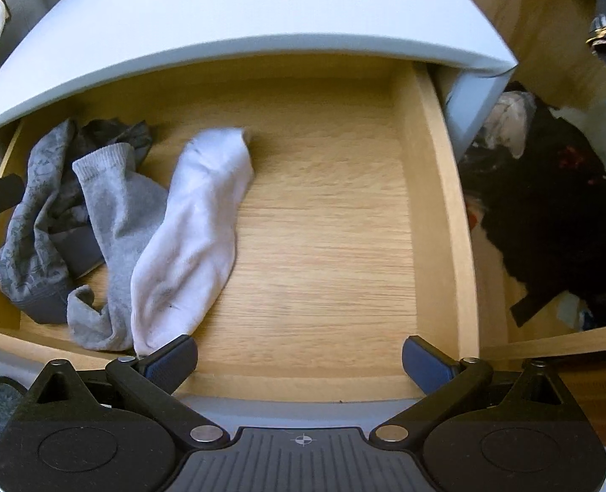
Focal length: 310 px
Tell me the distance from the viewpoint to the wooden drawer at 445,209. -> 158 mm.
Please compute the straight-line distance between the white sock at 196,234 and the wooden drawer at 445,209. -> 157 mm.
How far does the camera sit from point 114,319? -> 168 mm.
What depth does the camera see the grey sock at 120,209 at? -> 195 mm.
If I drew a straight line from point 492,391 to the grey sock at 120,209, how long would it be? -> 233 mm.
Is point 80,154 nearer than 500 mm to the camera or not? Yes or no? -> Yes.
